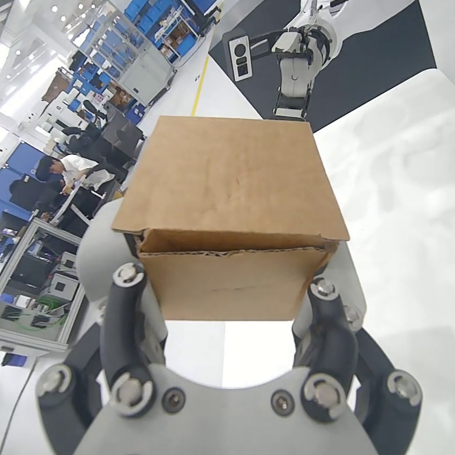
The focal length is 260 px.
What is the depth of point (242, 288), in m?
0.113
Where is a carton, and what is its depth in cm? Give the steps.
Position in the image: (226, 204)
Opposite edges: (115, 217), (344, 221)
Apparent size = √((344 − 115)² + (221 − 217)²) = 229 px
True size ≈ 8.7 cm
Depth = focal length × true size / apparent size = 260 × 8.7 / 229 = 9.9 cm
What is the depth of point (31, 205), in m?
2.732
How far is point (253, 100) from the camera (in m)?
1.216
